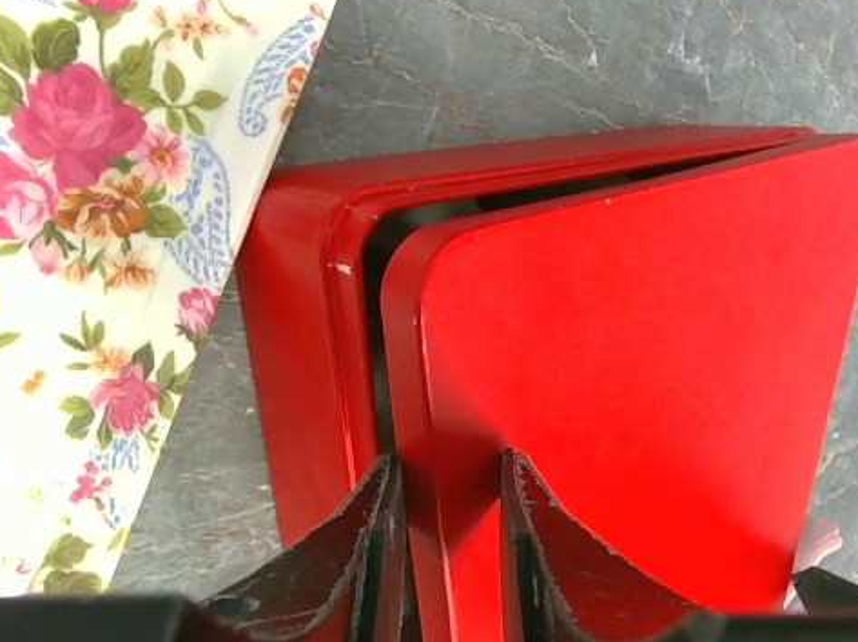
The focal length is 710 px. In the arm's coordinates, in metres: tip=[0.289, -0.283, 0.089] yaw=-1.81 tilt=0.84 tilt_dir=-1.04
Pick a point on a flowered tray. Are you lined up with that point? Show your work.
Flowered tray: at (84, 106)
Going straight down, the gripper lands at: (453, 474)
Gap right in the picture ≈ -0.044 m
Gap up in the picture ≈ 0.075 m
Picture right, in the arm's axes = (cos(yaw), sin(yaw)) = (cos(-1.81), sin(-1.81)) = (-0.237, -0.972)
Picture up, in the arm's axes = (-sin(yaw), cos(yaw)) = (0.972, -0.237)
Move = gap right * picture right + gap up * picture up = -0.044 * (-0.237, -0.972) + 0.075 * (0.972, -0.237) = (0.083, 0.025) m
New position = tip + move = (0.289, -0.283) + (0.083, 0.025) = (0.372, -0.258) m
Length of the move = sqrt(0.083^2 + 0.025^2) = 0.087 m
Lined up (within 0.02 m)? 0.087 >= 0.02, so no
